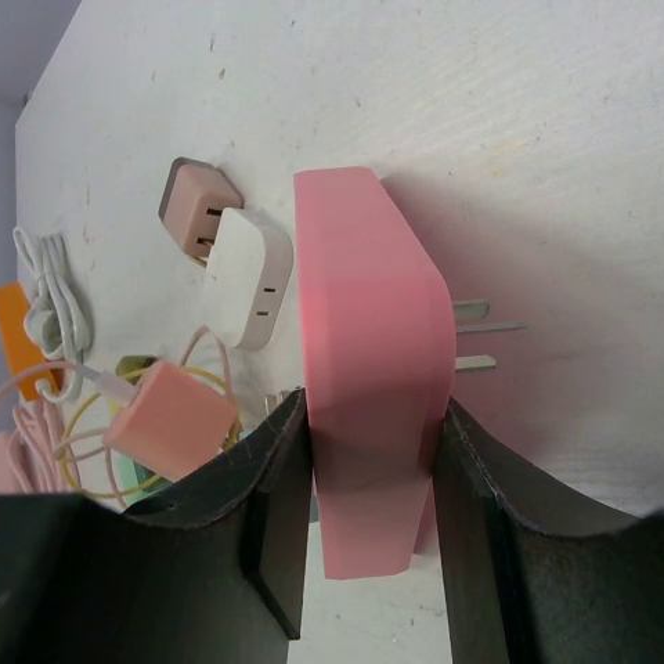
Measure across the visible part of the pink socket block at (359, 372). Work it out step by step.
Real size ~ 3.0 cm
Edges: (306, 376), (454, 365)
Size in pixels = sqrt((454 - 306)**2 + (376 - 365)**2) = 148 px
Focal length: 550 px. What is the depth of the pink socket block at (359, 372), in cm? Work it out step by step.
Depth = focal length * real size / size in pixels = 550 * 3.0 / 148 = 11.1 cm
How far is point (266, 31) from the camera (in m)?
0.285
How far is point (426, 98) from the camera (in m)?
0.205
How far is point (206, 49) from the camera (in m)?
0.334
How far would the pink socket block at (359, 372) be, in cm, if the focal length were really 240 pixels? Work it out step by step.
Depth = focal length * real size / size in pixels = 240 * 3.0 / 148 = 4.9 cm
